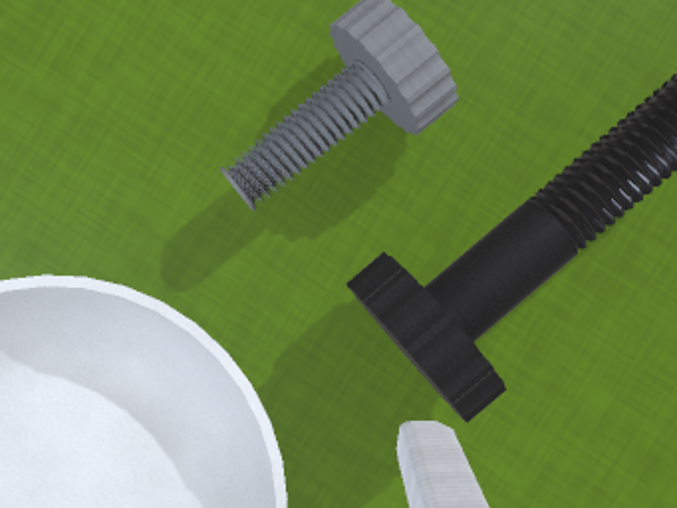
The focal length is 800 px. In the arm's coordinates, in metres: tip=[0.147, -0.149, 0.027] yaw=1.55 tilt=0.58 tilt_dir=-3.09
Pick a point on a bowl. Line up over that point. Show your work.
Bowl: at (56, 497)
Spot straight below the gripper: (177, 315)
Offset right in the picture ≈ -0.040 m
Offset up in the picture ≈ -0.057 m
Picture right, in the arm's axes = (cos(yaw), sin(yaw)) = (cos(1.55), sin(1.55)) = (0.021, 1.000)
Picture up, in the arm's axes = (-sin(yaw), cos(yaw)) = (-1.000, 0.021)
Move = offset right × picture right + offset up × picture up = -0.040 × (0.021, 1.000) + (-0.057) × (-1.000, 0.021) = (0.056, -0.041) m
New position = tip + move = (0.147, -0.149) + (0.056, -0.041) = (0.203, -0.190) m
Distance to move = √(0.056² + (-0.041)²) = 0.069 m
Lined up before moving (within 0.02 m)? 0.069 ≥ 0.02, so no
